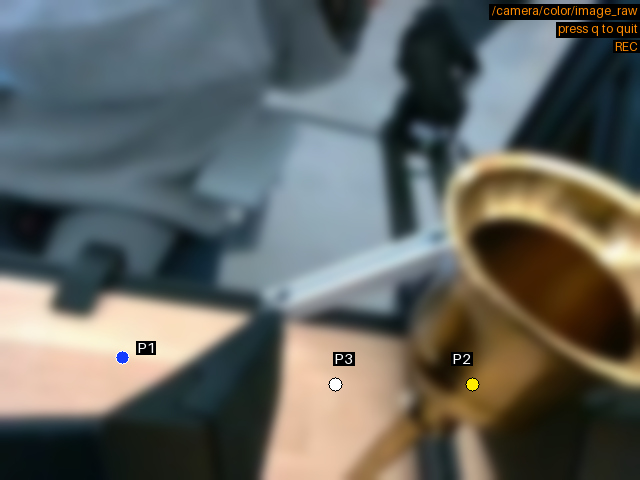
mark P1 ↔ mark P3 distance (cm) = 14.3
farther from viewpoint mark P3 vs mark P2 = mark P3
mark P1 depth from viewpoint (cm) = 27.8
